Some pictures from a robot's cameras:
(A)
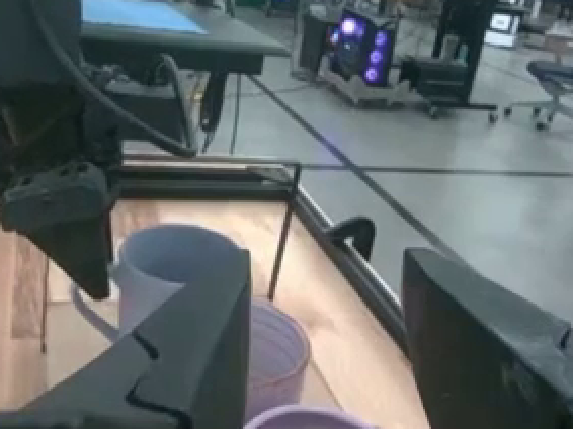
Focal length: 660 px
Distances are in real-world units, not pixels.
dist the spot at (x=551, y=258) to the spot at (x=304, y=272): 2.45 m
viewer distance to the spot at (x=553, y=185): 3.80 m
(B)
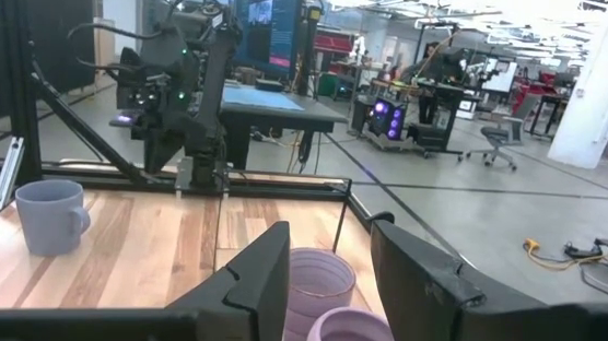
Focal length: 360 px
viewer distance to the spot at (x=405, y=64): 5.19 m
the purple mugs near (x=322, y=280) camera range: 0.42 m
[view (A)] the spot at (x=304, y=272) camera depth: 0.74 m
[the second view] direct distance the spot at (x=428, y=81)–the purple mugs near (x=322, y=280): 4.60 m
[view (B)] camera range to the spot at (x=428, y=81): 4.55 m
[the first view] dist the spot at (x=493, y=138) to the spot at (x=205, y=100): 3.37 m
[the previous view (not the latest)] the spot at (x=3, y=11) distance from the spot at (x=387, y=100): 4.52 m
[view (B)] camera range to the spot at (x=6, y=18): 0.60 m
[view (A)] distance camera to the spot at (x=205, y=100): 1.49 m
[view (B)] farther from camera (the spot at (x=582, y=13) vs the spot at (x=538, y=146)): the spot at (x=538, y=146)
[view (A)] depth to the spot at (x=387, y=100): 4.69 m
